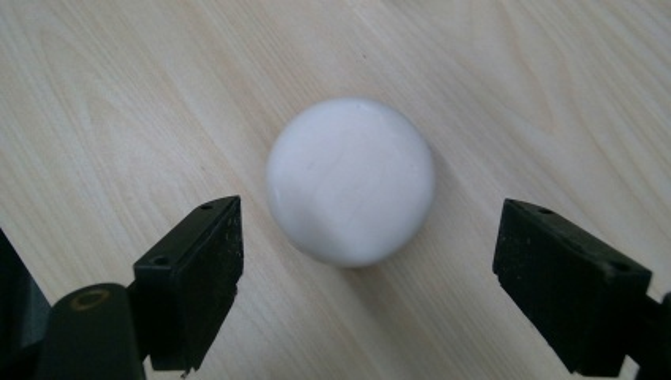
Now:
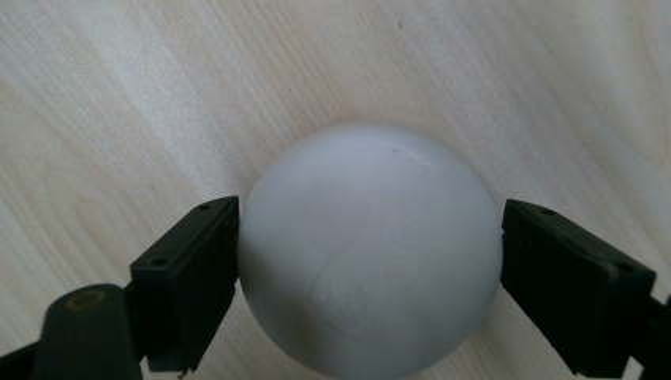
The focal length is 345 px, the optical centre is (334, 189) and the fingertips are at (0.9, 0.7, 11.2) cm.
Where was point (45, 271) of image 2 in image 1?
[122, 234]
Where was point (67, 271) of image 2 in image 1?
[137, 233]
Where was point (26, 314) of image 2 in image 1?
[105, 269]
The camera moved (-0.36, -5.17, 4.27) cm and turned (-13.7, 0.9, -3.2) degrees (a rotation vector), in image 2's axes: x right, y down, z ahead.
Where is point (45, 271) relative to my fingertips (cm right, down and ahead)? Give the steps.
In image 1: (122, 234)
Lens distortion: small
With the camera's turn undone = (122, 234) rotated by (13.7, -0.9, 3.2) degrees = (114, 139)
Parallax in y = 139 - 271 = -132 px
Pixels from centre = 139 - 189 = -50 px
Depth = (focal length * move down - pixels from centre * move ahead) / parallax = (345 * (-5.17) - (-50) * 4.27) / (-132) = (-1783.65 - (-213.5)) / (-132) = -1570.15 / (-132) = 11.9 cm
Right of the camera = (x - centre x) * depth / focal length = (45 - 334) * 11.9 / 345 = -10.0 cm
Down from the camera = (y - centre y) * depth / focal length = (271 - 189) * 11.9 / 345 = 2.8 cm
Offset = (right, down, depth) - fingertips = (-10.0, 2.8, 11.9) - (0.9, 0.7, 11.2) = (-10.9, 2.1, 0.7) cm
Would closing now pinch that exact spot? no
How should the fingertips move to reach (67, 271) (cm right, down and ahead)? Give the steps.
In image 1: (137, 233)
Lens distortion: small
With the camera's turn undone = (137, 233) rotated by (13.7, -0.9, 3.2) degrees = (129, 139)
Parallax in y = 139 - 271 = -132 px
Pixels from centre = 139 - 189 = -50 px
Depth = (focal length * move down - pixels from centre * move ahead) / parallax = (345 * (-5.17) - (-50) * 4.27) / (-132) = (-1783.65 - (-213.5)) / (-132) = -1570.15 / (-132) = 11.9 cm
Right of the camera = (x - centre x) * depth / focal length = (67 - 334) * 11.9 / 345 = -9.2 cm
Down from the camera = (y - centre y) * depth / focal length = (271 - 189) * 11.9 / 345 = 2.8 cm
Offset = (right, down, depth) - fingertips = (-9.2, 2.8, 11.9) - (0.9, 0.7, 11.2) = (-10.1, 2.1, 0.7) cm
Would closing now pinch that exact spot? no
